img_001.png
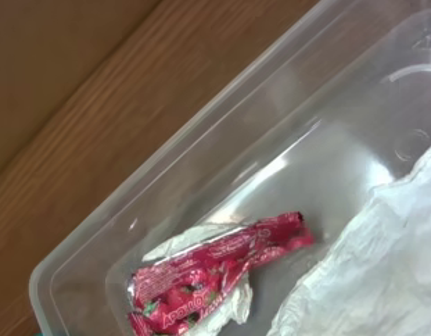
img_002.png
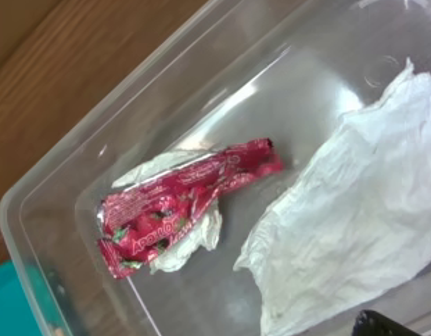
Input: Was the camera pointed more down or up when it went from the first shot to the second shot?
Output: down
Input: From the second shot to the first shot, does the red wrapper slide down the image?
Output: yes
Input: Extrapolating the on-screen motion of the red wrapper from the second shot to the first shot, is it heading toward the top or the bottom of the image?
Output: the bottom
